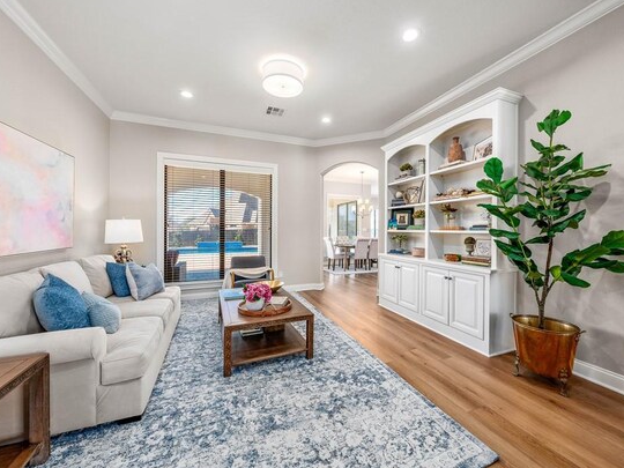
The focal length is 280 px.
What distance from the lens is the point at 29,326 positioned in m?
1.84

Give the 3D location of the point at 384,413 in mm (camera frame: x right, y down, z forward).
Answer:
(489, 1203, 1829)

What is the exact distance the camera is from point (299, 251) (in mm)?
5450

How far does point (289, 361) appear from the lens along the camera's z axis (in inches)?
101

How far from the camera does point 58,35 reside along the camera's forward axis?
8.51 feet

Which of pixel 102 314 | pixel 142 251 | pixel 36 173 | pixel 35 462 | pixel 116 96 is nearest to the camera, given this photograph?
pixel 35 462

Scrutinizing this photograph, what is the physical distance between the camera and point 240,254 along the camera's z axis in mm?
5130

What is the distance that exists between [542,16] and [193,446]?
13.1ft

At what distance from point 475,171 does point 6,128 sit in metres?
4.31

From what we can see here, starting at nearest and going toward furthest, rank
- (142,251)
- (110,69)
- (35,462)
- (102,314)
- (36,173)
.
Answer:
(35,462) < (102,314) < (36,173) < (110,69) < (142,251)

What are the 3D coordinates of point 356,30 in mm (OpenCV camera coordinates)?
(394, -1774, 2396)

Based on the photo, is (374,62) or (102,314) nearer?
(102,314)

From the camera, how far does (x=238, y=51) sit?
8.97ft

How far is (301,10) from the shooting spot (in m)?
2.21

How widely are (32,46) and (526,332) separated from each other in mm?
4838

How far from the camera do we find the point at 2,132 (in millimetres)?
2168

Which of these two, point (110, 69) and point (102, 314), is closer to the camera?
point (102, 314)

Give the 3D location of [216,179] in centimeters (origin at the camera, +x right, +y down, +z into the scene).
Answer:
(-166, -95, 493)

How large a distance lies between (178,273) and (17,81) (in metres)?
3.05

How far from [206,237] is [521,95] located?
15.6ft

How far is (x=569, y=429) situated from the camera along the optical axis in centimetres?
164

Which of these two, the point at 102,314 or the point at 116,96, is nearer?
the point at 102,314

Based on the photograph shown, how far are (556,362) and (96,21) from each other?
4607 millimetres
